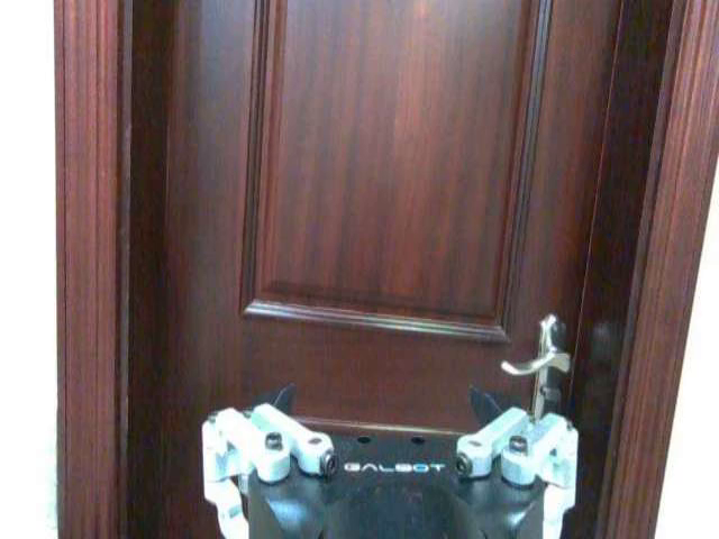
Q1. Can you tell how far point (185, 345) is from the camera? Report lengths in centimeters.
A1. 52.6 cm

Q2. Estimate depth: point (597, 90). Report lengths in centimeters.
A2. 52.2 cm

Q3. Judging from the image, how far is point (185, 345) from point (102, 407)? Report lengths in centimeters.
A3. 11.2 cm

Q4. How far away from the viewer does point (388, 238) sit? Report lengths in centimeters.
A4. 52.6 cm

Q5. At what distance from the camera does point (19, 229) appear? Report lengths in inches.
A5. 17.6 in

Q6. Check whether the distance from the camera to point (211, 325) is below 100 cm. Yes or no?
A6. yes

